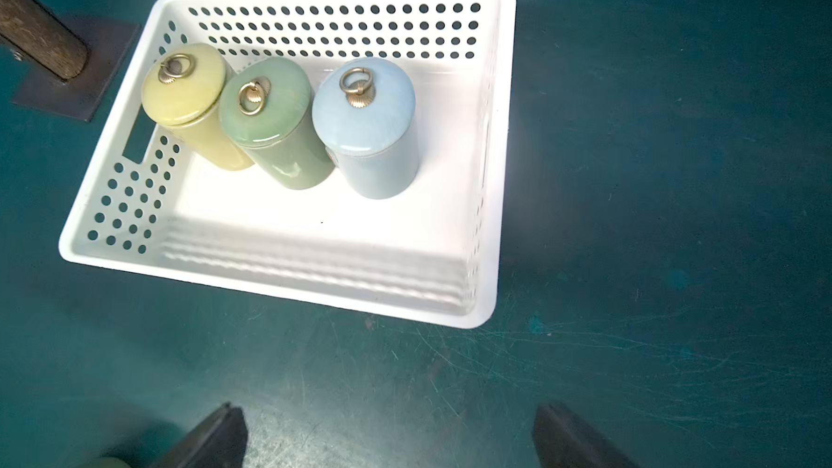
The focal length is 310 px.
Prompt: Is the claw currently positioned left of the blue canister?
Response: no

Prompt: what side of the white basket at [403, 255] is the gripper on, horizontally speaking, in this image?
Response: left

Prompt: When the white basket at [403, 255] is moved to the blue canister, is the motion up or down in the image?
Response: up

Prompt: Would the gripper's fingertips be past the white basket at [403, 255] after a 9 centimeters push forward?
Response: no

